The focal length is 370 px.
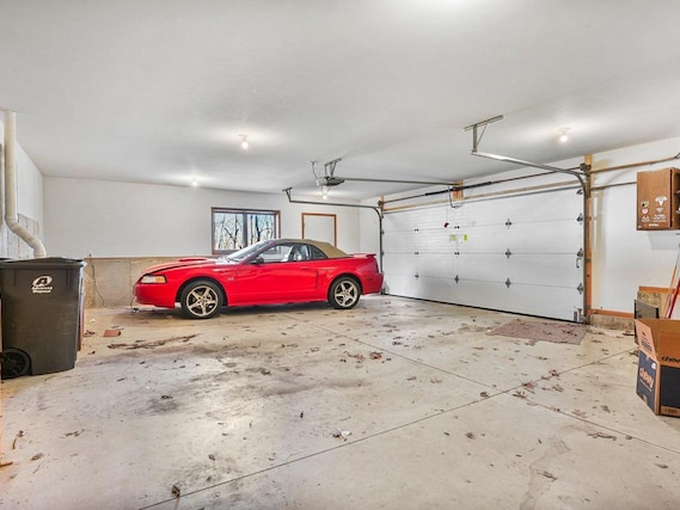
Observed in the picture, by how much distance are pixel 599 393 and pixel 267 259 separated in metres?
4.85

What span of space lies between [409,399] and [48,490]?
6.62ft

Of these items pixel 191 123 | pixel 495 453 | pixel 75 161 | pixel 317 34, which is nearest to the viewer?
pixel 495 453

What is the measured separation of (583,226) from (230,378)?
5.26 meters

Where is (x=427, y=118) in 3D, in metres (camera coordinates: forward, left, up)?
(3.91, -0.92, 1.44)

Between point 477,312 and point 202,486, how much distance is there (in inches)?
221

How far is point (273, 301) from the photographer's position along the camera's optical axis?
6.12m

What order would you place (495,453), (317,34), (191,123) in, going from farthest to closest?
(191,123) > (317,34) > (495,453)

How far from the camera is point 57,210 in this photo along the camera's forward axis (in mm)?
6884

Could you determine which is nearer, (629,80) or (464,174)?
(629,80)

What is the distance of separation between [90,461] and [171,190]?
6.90m

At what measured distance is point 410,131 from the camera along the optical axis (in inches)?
171

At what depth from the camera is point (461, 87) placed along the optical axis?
123 inches

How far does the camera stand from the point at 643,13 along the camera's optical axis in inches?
83.2

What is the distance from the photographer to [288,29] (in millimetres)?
2289

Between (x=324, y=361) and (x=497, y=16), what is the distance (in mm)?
2968

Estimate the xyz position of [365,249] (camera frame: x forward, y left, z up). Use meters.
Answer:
(10.04, -0.68, 0.16)

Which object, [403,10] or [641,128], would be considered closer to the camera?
[403,10]

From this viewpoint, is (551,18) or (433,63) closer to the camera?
(551,18)

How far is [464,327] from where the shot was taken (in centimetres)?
507

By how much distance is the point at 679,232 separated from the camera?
4.31 m

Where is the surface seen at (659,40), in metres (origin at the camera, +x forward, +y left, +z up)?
(2.39, -2.07, 1.40)

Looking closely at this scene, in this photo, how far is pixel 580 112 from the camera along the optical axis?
146 inches
